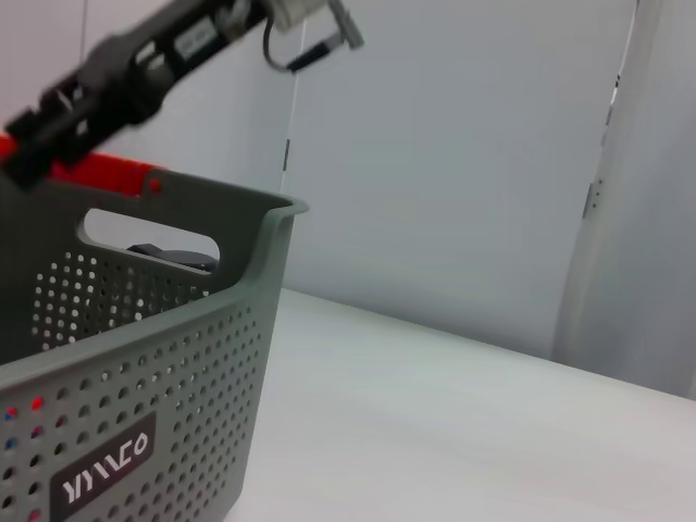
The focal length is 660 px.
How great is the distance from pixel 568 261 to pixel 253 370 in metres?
0.58

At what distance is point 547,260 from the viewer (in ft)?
2.81

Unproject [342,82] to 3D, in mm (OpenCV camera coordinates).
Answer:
(1, -244, 883)

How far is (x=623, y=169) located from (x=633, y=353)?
23.6 cm

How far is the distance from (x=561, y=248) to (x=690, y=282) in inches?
6.14

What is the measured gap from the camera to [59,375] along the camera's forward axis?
217 millimetres

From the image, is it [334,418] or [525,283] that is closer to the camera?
[334,418]

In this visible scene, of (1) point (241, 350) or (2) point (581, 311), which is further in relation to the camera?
(2) point (581, 311)

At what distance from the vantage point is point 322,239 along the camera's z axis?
926mm

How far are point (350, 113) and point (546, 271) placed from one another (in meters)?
0.33

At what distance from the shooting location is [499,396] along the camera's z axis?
2.221 feet

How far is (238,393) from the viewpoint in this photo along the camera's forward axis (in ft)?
1.18

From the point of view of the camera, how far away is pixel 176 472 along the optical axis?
1.011ft

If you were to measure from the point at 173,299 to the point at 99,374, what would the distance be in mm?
221

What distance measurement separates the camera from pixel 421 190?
2.889ft

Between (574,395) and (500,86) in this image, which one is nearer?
(574,395)

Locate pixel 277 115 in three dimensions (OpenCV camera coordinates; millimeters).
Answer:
(-83, -196, 869)

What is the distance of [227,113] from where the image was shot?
757 mm

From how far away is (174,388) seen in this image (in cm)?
28.8

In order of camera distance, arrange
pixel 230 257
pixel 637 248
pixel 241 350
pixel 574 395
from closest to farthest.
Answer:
pixel 241 350
pixel 230 257
pixel 574 395
pixel 637 248

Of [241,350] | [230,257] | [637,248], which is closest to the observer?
[241,350]

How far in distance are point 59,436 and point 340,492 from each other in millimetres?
268

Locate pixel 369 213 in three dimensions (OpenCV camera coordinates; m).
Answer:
(0.039, -0.071, 0.904)
